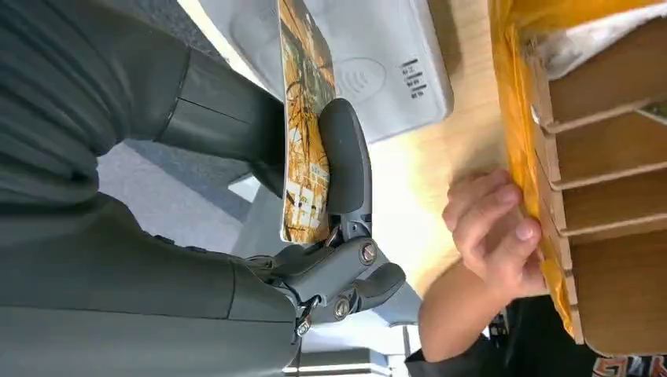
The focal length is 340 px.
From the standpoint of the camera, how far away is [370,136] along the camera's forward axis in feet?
0.681

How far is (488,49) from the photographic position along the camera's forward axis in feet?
0.638

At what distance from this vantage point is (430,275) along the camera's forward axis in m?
0.462

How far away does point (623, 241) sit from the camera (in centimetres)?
23.4

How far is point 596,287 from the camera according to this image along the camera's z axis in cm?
22.0

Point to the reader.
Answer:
(370, 71)

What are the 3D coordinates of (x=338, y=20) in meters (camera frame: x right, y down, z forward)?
(0.002, -0.082, 0.163)

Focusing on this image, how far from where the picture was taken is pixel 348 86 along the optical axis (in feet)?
0.609

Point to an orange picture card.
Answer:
(303, 117)

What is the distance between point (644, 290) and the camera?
20.9 centimetres

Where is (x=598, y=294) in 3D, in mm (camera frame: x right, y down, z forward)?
(171, 67, 217)

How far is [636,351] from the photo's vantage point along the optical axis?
19.0 centimetres
